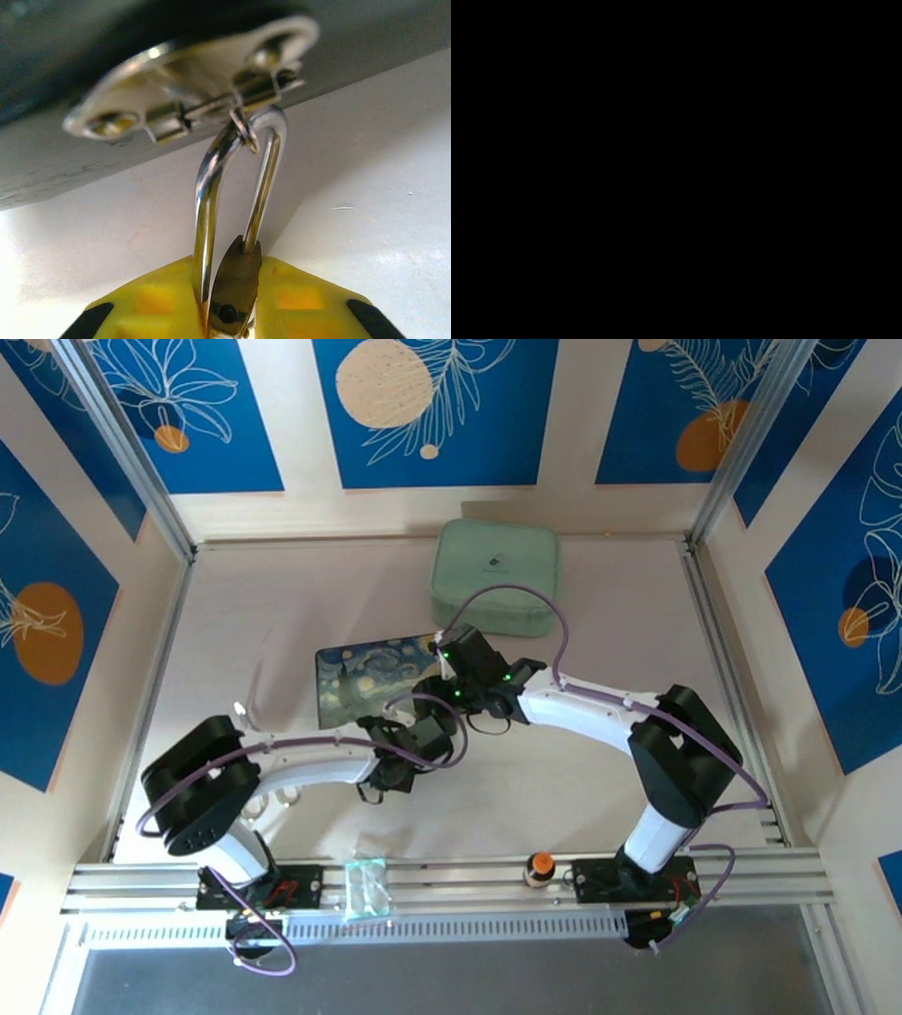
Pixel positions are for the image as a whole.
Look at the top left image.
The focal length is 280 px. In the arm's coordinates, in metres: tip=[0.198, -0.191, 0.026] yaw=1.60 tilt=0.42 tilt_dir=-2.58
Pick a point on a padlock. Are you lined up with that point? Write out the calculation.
Padlock: pixel (236, 286)
Spot straight below the gripper: (230, 272)
Error right in the image: about 0.004 m
Error up in the image: about 0.001 m
Image right, in the arm's axes = (cos(yaw), sin(yaw)) = (cos(1.60), sin(1.60)) = (-0.029, 1.000)
Image up, in the arm's axes = (-sin(yaw), cos(yaw)) = (-1.000, -0.029)
Move = error right * image right + error up * image up = 0.004 * (-0.029, 1.000) + 0.001 * (-1.000, -0.029) = (-0.001, 0.004) m
Goal = tip + move = (0.198, -0.191) + (-0.001, 0.004) = (0.197, -0.187) m
Distance to move = sqrt((-0.001)^2 + 0.004^2) = 0.004 m
Lined up (within 0.02 m)? 0.004 < 0.02, so yes
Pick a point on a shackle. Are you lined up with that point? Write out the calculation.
Shackle: pixel (206, 205)
Spot straight below the gripper: (230, 272)
Error right in the image: about 0.000 m
Error up in the image: about 0.028 m
Image right, in the arm's axes = (cos(yaw), sin(yaw)) = (cos(1.60), sin(1.60)) = (-0.029, 1.000)
Image up, in the arm's axes = (-sin(yaw), cos(yaw)) = (-1.000, -0.029)
Move = error right * image right + error up * image up = 0.000 * (-0.029, 1.000) + 0.028 * (-1.000, -0.029) = (-0.028, -0.001) m
Goal = tip + move = (0.198, -0.191) + (-0.028, -0.001) = (0.170, -0.192) m
Distance to move = sqrt((-0.028)^2 + (-0.001)^2) = 0.028 m
Lined up (within 0.02 m)? 0.028 >= 0.02, so no
